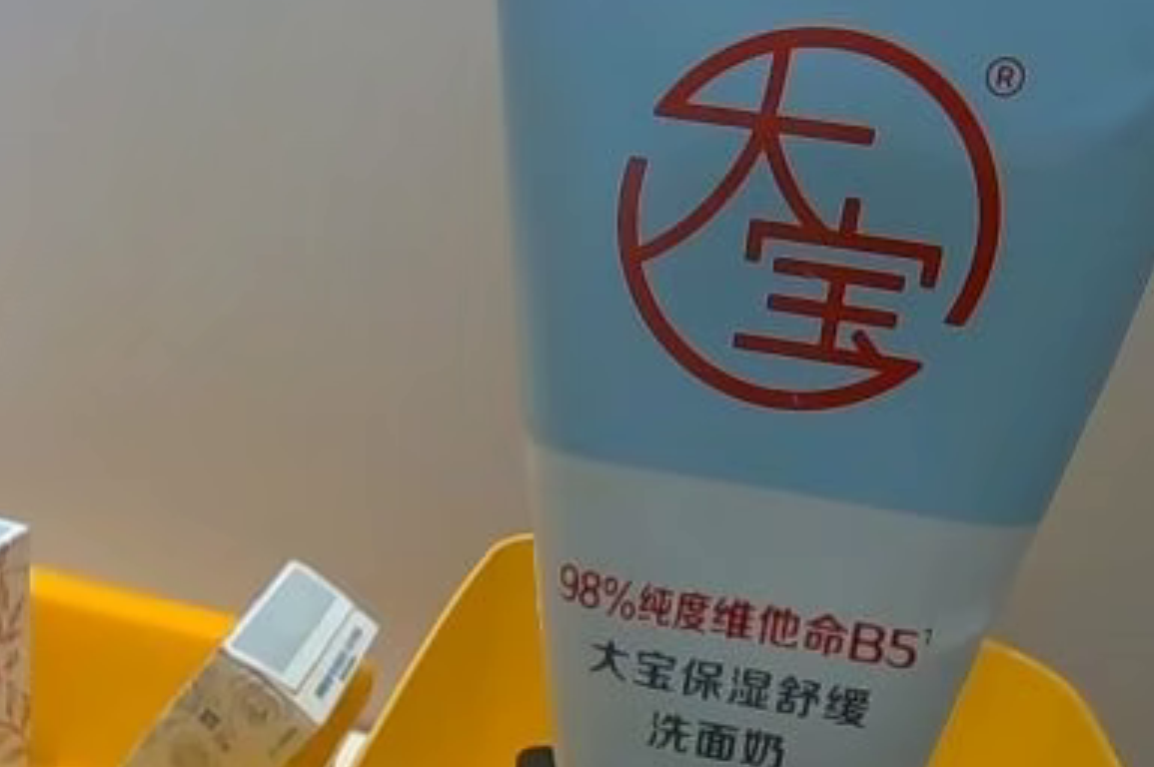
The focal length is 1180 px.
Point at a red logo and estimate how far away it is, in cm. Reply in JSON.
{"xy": [846, 349], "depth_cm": 9.8}
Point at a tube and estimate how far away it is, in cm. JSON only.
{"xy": [858, 106], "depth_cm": 8.6}
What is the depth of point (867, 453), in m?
0.104
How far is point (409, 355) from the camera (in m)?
0.417
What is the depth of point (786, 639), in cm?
12.1
